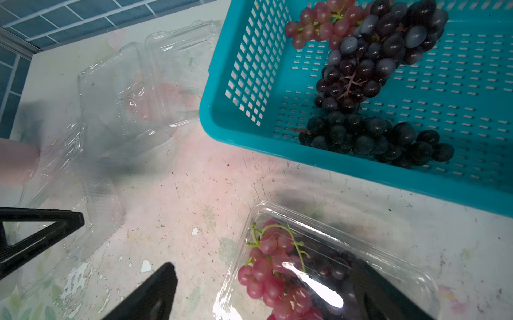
### Assuming x increases rightward, does the teal basket at (449, 94) have a smaller x-coordinate than the image's centre pixel?
no

### Which side of centre would the teal basket at (449, 94) appear on in a copy of this photo wrongly mirrored left-to-right twice, left or right?
right

